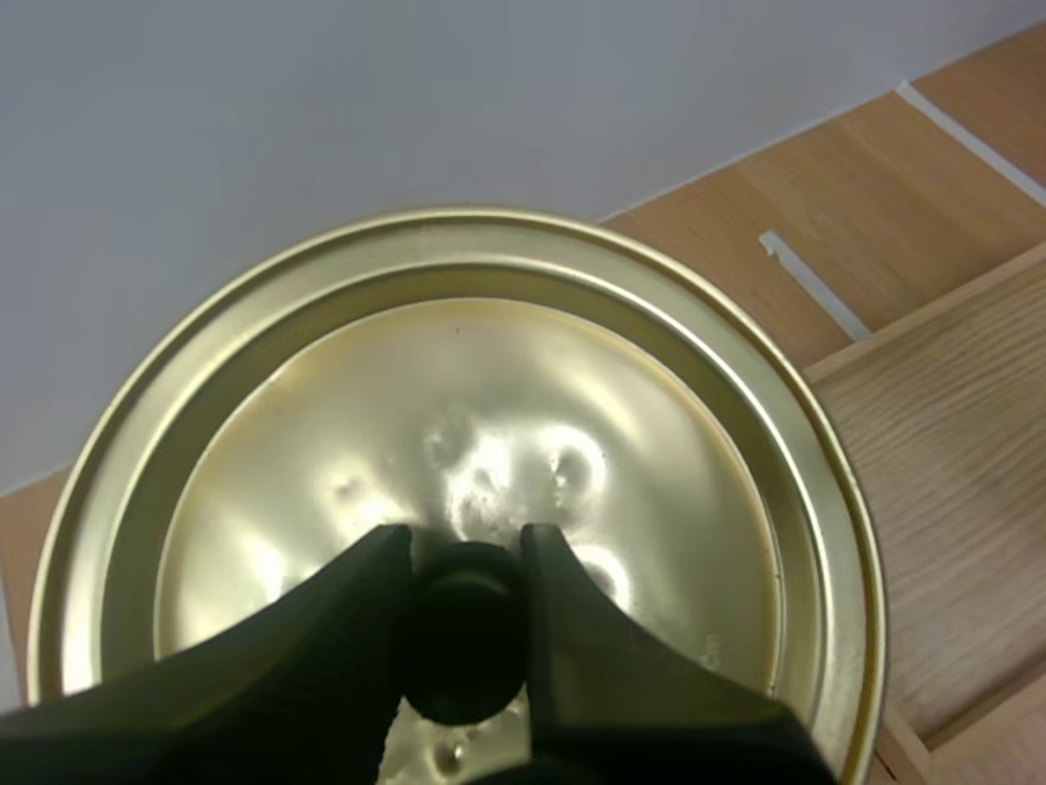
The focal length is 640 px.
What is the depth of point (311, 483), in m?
0.137
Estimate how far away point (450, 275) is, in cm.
13.8
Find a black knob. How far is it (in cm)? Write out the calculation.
Location: (466, 638)
Edges: (458, 724), (474, 544)
Apparent size = sqrt((474 - 458)^2 + (724 - 544)^2) = 181 px
True size ≈ 3.2 cm
Distance = focal length * true size / apparent size = 640 * 3.2 / 181 = 11.3 cm
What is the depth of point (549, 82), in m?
0.290
